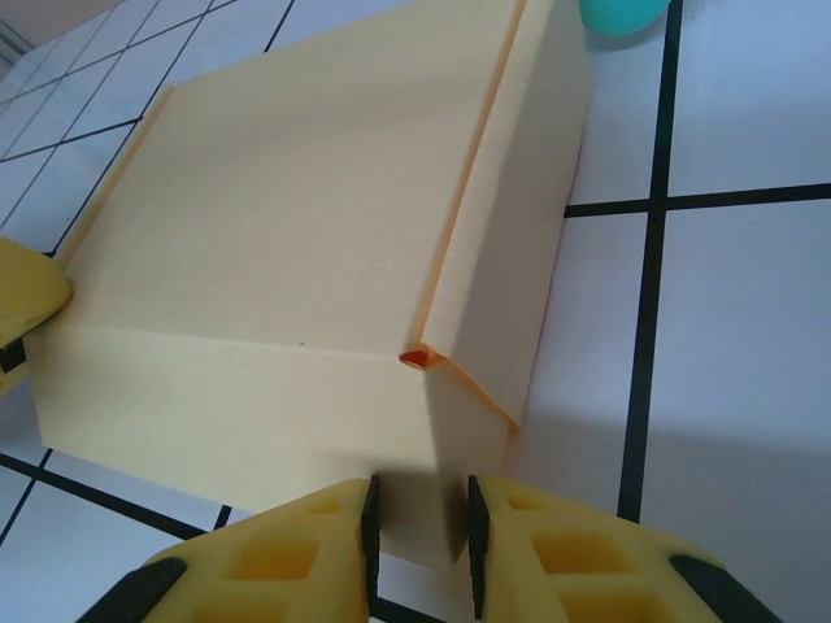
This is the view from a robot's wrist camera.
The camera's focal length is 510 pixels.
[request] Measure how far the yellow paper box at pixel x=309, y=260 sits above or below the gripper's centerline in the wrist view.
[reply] 0.037 meters up
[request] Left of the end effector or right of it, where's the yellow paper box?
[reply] left
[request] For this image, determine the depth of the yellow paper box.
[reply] 0.101 meters
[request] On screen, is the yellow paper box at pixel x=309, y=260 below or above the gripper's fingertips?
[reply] above
